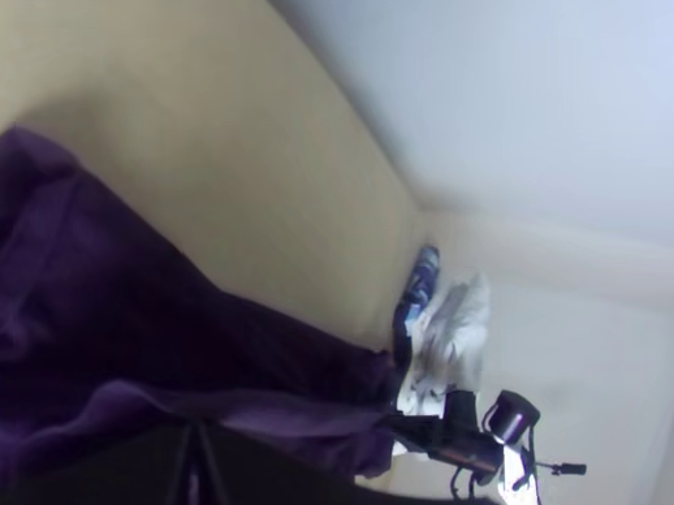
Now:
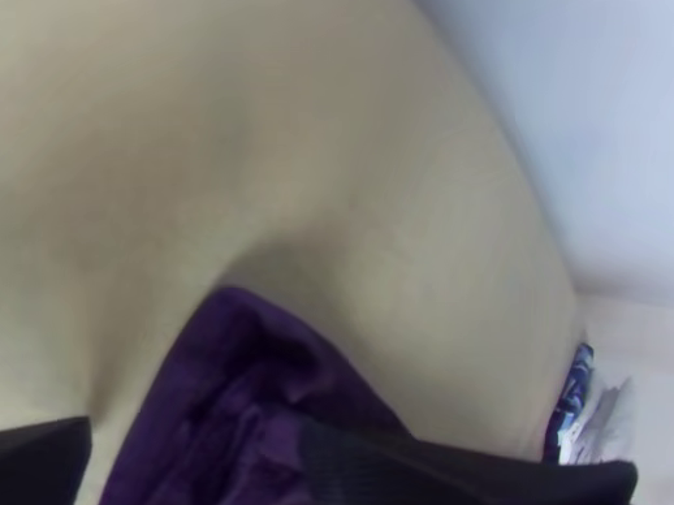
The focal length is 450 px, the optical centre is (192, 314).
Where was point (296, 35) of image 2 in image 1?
out of view
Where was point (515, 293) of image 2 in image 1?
[319, 172]
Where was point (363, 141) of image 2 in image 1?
[128, 25]
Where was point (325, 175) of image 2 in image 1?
[90, 47]
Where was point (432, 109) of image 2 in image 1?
[206, 7]
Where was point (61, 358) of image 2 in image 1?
out of view
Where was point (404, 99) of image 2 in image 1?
out of view
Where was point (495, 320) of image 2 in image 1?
[293, 189]
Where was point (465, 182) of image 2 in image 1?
[243, 66]
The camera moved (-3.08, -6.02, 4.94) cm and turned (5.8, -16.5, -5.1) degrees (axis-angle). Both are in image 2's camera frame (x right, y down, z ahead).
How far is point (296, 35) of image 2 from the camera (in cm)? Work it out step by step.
Match in image 1: out of view, so can't triangulate
Depth: about 13.9 cm
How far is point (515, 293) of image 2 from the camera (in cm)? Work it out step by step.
Match in image 1: (319, 172)
Lens distortion: too large to triangulate
Depth: about 29.5 cm
